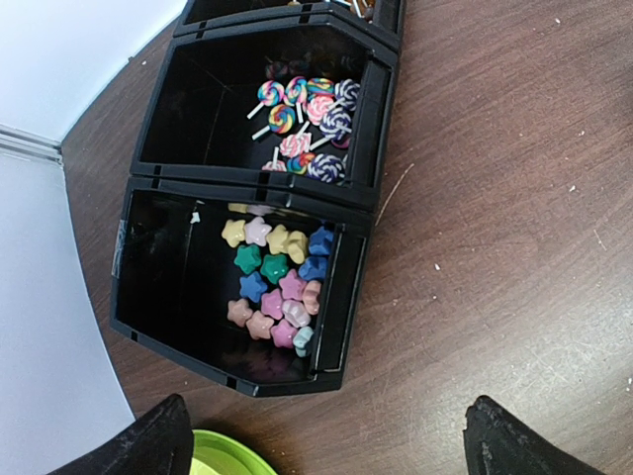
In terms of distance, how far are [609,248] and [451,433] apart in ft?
0.605

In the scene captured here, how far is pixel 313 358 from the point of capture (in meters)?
0.204

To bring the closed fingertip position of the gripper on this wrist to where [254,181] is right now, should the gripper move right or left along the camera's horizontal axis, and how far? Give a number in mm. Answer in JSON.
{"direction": "left", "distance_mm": 41}

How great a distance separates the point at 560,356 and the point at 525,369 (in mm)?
29

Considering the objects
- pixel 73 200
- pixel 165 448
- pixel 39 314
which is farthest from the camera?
pixel 73 200

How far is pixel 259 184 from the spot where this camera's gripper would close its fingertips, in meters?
0.132

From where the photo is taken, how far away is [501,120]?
0.216 meters

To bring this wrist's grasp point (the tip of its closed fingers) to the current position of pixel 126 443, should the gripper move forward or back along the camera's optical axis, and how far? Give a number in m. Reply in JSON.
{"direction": "back", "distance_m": 0.032}

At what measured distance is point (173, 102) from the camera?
23.5cm

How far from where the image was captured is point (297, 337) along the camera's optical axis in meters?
0.234

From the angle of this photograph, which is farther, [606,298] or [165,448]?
[606,298]

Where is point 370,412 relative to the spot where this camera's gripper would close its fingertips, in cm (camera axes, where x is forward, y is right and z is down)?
(14.2, 3.4, 7.4)

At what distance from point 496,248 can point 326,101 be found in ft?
0.551

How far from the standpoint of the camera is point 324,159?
0.242 m

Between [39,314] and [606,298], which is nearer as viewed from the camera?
[606,298]

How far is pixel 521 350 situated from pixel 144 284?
294 mm

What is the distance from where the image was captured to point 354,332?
242 mm

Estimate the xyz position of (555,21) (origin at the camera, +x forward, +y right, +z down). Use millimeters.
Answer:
(200, 205, -201)

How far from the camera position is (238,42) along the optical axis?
21.0 cm

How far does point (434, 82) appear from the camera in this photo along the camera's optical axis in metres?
0.233

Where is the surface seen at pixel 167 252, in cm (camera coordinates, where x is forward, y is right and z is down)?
(26.5, -13.6, 0.4)

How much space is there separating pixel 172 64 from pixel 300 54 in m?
0.104

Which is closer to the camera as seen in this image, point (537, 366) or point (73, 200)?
point (537, 366)

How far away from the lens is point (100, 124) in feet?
1.182

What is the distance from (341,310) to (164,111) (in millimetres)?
204

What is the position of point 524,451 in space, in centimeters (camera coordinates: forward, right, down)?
(5.8, 4.7, 4.8)

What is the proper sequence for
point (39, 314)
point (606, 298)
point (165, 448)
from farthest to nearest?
point (39, 314) → point (606, 298) → point (165, 448)
